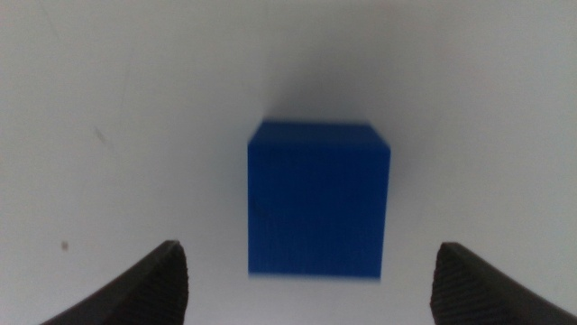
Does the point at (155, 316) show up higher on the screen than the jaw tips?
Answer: no
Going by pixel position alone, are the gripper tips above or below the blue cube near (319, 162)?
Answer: below
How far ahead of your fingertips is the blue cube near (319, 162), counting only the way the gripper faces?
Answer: roughly 3.0cm
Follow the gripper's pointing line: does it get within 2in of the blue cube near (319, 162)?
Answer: yes
